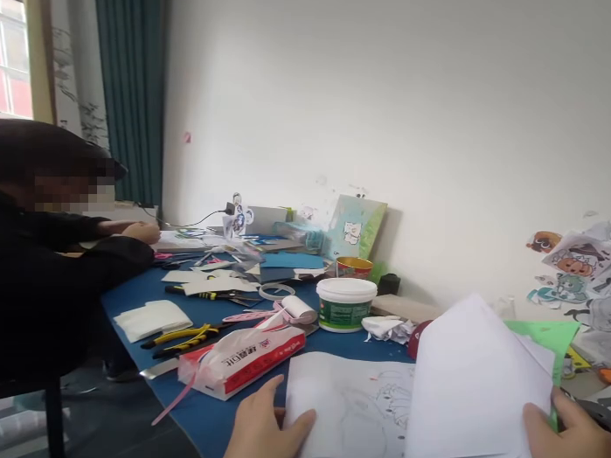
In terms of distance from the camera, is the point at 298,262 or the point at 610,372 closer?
the point at 610,372

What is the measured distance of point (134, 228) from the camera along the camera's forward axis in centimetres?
94.3

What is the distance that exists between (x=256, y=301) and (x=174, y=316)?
6.56 inches

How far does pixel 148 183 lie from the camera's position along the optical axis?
242.2 cm

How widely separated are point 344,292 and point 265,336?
187 mm

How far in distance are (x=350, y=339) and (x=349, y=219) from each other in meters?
0.55

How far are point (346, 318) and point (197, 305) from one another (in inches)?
12.90

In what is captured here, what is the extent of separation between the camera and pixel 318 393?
0.34 m

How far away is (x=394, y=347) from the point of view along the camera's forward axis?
1.598 ft

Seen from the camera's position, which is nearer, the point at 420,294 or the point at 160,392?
the point at 160,392

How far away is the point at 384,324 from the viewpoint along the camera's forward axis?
0.50 m

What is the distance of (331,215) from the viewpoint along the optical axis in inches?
41.56

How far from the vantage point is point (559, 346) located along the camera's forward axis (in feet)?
0.80

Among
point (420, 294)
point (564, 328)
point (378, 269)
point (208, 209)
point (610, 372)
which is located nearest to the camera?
point (564, 328)

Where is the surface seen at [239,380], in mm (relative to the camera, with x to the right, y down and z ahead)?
(-87, 273, 388)

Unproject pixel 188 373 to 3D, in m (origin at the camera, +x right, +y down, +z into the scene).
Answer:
(-0.154, 0.263, 0.409)

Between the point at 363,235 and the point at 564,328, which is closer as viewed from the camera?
the point at 564,328

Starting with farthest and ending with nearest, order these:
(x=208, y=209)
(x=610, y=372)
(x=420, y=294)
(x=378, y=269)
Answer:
(x=208, y=209) → (x=378, y=269) → (x=420, y=294) → (x=610, y=372)

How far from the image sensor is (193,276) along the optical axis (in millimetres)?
822

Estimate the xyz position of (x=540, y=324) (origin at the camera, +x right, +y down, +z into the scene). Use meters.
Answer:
(0.329, 0.178, 0.307)

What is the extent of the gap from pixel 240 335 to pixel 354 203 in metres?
0.68

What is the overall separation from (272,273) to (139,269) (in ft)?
1.03

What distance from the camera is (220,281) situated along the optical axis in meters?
0.79
